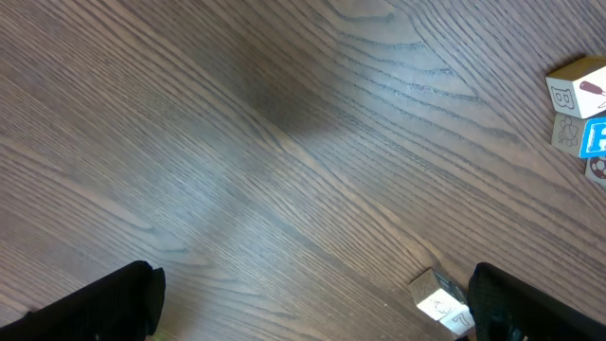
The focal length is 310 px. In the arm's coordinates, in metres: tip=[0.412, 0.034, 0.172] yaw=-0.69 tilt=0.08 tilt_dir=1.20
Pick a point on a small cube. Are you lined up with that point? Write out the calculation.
Small cube: at (437, 302)
Going straight down, the gripper lands at: (308, 132)
Error right in the image ≈ 0.122 m
Error up in the image ≈ -0.153 m
Image right, in the arm's axes = (cos(yaw), sin(yaw)) = (cos(-0.69), sin(-0.69)) = (0.771, -0.637)
Image up, in the arm's axes = (-sin(yaw), cos(yaw)) = (0.637, 0.771)
Move = error right × image right + error up × image up = 0.122 × (0.771, -0.637) + (-0.153) × (0.637, 0.771) = (-0.003, -0.196) m
Target = tip + move = (0.412, 0.034) + (-0.003, -0.196) = (0.409, -0.162) m
Distance to move = √((-0.003)² + (-0.196)²) = 0.196 m
Lined up (within 0.02 m)? 0.196 ≥ 0.02, so no
